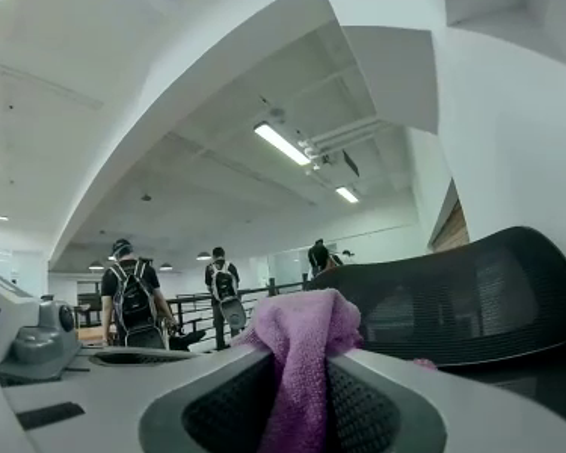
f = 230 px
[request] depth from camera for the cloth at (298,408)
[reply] approximately 0.083m
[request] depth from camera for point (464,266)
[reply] approximately 0.250m
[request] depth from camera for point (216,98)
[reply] approximately 2.557m
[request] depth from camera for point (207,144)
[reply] approximately 3.340m
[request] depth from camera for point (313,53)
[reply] approximately 1.997m
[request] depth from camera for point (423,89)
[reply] approximately 0.475m
